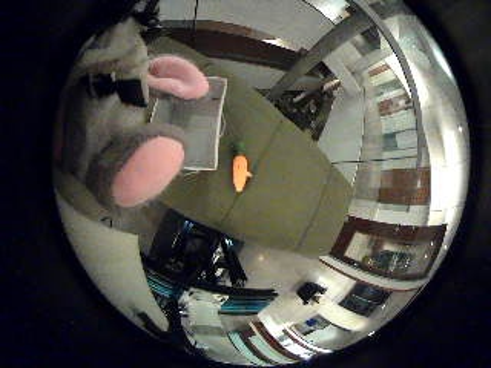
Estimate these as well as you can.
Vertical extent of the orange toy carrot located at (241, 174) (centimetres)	6.4
